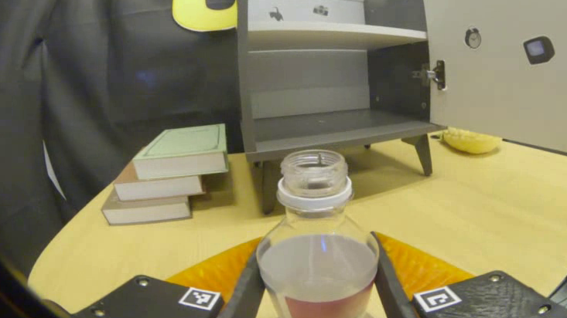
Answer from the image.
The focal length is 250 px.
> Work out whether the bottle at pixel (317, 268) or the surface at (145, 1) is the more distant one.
Looks like the surface at (145, 1).
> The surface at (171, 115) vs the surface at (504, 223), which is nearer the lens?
Should be the surface at (504, 223).
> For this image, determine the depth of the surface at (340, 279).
It's about 3.8 inches away.
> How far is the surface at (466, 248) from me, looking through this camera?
The camera is 10.4 inches from the surface at (466, 248).
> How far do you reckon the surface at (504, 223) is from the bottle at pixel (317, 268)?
Approximately 15.6 inches.
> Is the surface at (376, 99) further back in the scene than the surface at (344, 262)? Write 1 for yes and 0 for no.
1
